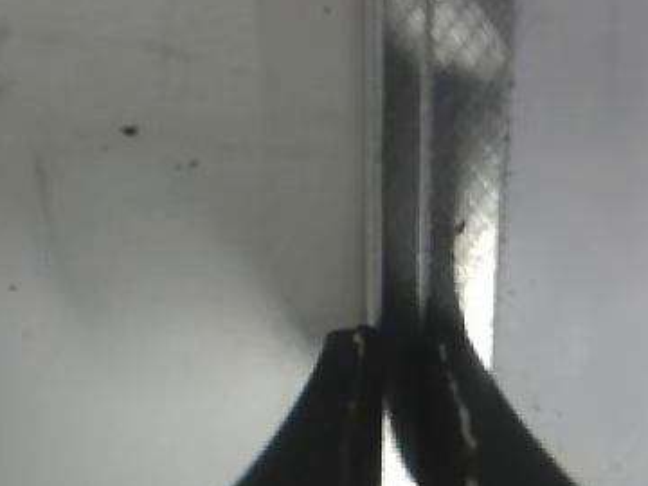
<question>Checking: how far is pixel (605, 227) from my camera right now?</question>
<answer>Approx. 0.118 m</answer>
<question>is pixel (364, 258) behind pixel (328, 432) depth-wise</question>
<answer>Yep</answer>
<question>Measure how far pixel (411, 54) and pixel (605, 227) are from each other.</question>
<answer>Approx. 0.037 m</answer>
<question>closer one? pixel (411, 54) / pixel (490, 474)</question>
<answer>Pixel (490, 474)</answer>
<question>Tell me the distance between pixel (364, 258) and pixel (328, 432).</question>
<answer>Approx. 0.033 m</answer>
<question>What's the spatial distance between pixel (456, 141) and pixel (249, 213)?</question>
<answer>Approx. 0.028 m</answer>
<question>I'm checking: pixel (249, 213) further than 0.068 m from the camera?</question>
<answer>Yep</answer>
